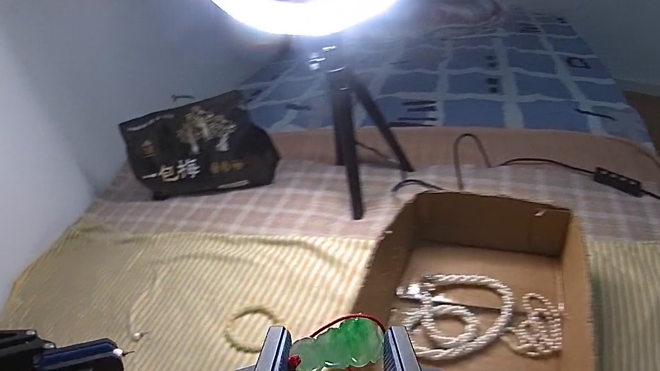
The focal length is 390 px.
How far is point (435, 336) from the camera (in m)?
0.311
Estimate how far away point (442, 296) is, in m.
0.344
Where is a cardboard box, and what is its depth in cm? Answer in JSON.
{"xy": [525, 243], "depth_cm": 35.3}
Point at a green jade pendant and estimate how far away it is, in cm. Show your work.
Pixel: (353, 343)
Endpoints: (299, 364), (381, 333)
Apparent size = sqrt((381 - 299)^2 + (364 - 333)^2) = 88 px
True size: about 2.9 cm
Depth = focal length * true size / apparent size = 390 * 2.9 / 88 = 12.9 cm
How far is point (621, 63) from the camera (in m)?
1.190
